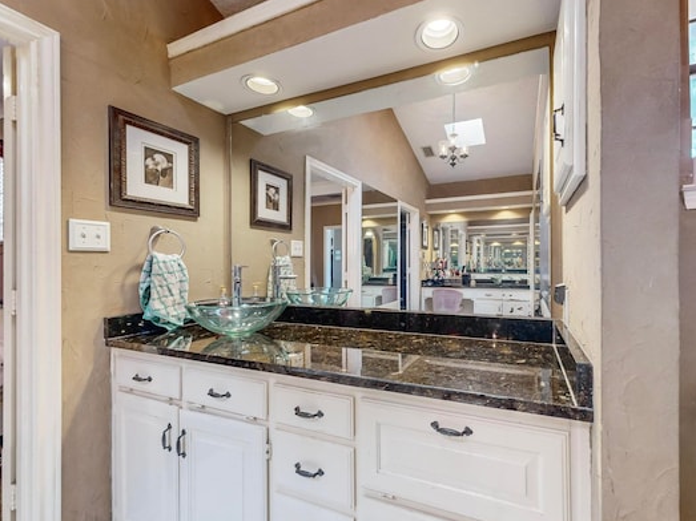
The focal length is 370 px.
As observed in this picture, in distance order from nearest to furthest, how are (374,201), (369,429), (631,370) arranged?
1. (631,370)
2. (369,429)
3. (374,201)

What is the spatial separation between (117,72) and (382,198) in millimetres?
1243

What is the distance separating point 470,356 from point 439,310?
0.35 meters

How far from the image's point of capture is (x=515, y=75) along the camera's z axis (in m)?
1.48

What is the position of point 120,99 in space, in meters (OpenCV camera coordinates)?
(-0.95, -0.67, 1.47)

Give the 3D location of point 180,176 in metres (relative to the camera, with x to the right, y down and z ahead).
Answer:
(-0.82, -0.41, 1.74)

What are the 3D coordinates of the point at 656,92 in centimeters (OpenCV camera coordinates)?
(56, -31, 71)

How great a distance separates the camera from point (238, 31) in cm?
149

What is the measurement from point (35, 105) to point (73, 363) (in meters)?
0.92

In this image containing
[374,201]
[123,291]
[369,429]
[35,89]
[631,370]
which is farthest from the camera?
[374,201]

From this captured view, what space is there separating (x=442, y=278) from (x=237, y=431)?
984 mm

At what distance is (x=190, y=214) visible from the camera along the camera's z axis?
1.80 m

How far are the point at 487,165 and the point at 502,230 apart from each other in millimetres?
269

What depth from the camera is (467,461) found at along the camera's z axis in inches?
35.1

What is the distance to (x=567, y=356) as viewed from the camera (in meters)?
1.08

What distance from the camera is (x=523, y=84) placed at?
148 centimetres

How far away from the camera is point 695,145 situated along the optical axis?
1.15 meters

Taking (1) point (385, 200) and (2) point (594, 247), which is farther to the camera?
(1) point (385, 200)

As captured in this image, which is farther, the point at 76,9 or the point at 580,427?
the point at 76,9

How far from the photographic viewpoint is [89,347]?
1.37 meters

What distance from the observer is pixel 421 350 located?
133cm

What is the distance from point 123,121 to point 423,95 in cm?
127

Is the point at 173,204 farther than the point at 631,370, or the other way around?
the point at 173,204
